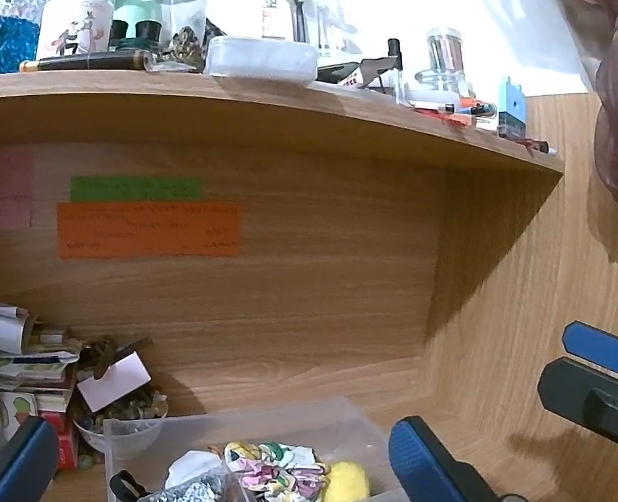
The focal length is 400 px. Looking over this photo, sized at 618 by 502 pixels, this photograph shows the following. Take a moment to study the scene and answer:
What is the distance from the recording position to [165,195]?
416 mm

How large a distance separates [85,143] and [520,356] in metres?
0.570

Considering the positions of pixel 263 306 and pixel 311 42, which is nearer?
pixel 311 42

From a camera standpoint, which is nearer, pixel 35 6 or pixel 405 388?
pixel 35 6

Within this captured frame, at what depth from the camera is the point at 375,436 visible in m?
0.360

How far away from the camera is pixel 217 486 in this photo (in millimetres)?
231

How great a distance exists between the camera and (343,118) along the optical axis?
0.894ft

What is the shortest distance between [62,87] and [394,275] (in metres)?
0.490

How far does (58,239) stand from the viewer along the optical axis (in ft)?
1.205

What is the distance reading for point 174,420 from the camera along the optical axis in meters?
0.328

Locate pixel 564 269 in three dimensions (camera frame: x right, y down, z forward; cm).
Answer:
(30.7, 0.9, 40.6)

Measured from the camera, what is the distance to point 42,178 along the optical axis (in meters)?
0.350

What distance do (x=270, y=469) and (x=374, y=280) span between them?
35.4cm

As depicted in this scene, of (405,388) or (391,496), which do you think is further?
(405,388)

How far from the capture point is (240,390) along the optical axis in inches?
19.33

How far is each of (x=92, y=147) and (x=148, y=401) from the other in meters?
0.286

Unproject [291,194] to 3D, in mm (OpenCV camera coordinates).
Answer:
(-20, -69, 486)

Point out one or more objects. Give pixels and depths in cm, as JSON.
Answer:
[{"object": "patterned cloth", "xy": [277, 468], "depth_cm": 25.1}, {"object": "yellow ball", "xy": [344, 489], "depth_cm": 26.0}]
